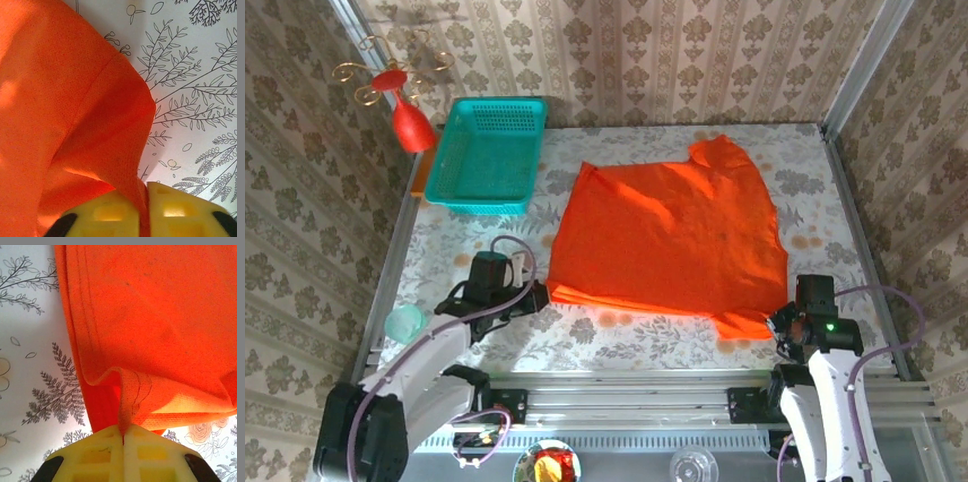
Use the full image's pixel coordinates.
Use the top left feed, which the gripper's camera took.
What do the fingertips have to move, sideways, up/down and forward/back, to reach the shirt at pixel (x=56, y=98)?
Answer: left: 6.4 cm / up: 2.5 cm / forward: 6.6 cm
